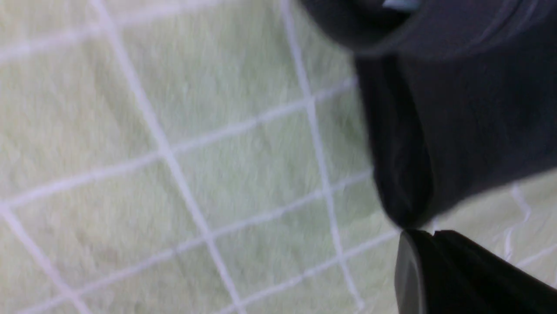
The camera sees point (213,285) at a depth of 16.2 centimeters.
The camera sees point (113,140) at a depth of 11.9 centimeters.
The camera sees point (99,75) at a depth of 10.9 centimeters.
